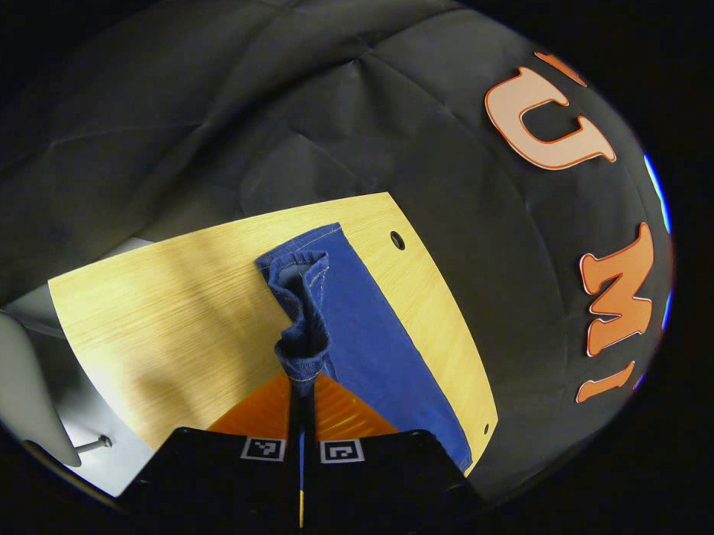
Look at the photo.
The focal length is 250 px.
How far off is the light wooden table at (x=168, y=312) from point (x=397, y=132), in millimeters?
Somewhere around 708 mm.
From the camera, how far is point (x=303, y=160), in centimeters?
Looks like 71.2 cm.
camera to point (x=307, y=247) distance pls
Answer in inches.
14.8 in or so.
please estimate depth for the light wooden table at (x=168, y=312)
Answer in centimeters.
Estimated at 19.0 cm.
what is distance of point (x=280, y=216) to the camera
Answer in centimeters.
Around 37.2 cm.
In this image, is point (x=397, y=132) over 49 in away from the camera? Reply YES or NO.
NO.
